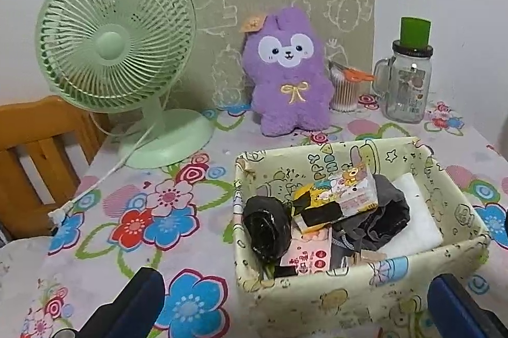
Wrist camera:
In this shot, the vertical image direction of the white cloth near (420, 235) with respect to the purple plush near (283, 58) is down.
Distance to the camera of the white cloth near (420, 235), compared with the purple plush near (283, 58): closer.
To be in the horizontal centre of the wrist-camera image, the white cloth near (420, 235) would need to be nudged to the left.
